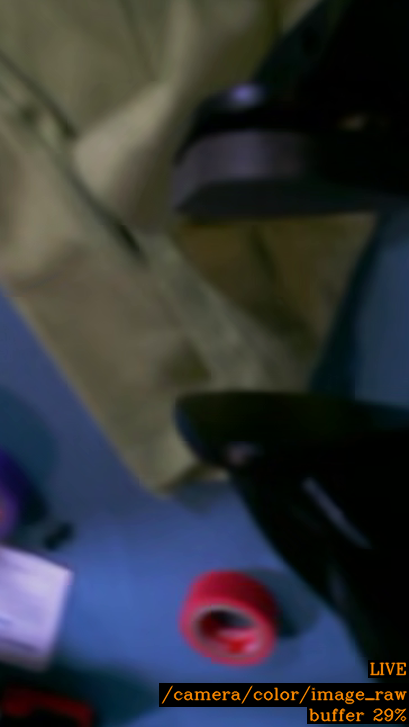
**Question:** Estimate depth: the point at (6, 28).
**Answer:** 19.8 cm

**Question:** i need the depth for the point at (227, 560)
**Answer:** 29.9 cm

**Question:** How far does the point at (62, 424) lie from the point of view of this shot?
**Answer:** 28.4 cm

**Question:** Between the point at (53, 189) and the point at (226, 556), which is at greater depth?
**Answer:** The point at (226, 556)

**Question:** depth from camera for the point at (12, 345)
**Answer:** 26.9 cm

